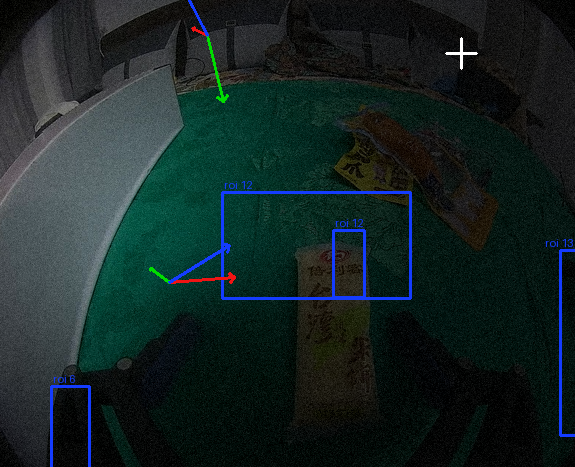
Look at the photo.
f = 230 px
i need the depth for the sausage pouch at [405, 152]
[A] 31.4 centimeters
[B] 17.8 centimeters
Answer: B
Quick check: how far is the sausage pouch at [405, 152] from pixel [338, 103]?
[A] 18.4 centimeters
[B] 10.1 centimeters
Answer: A
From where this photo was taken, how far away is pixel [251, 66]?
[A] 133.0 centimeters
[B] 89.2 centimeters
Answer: B
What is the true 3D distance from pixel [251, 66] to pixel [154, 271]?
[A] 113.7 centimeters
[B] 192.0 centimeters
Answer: A
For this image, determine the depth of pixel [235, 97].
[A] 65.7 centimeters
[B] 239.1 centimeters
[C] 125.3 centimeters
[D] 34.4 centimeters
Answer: D
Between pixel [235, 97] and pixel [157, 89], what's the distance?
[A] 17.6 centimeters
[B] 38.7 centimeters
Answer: A
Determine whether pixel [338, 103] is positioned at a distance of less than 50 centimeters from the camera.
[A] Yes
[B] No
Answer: A
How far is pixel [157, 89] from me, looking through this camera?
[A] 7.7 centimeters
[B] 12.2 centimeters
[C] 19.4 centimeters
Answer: C
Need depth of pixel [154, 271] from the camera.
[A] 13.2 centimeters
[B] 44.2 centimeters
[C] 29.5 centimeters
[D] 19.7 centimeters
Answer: A
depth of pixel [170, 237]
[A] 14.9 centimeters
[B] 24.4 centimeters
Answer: A
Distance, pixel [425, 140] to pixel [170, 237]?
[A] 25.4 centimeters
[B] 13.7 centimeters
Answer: A
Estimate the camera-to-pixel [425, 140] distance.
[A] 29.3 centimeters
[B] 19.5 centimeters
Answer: B
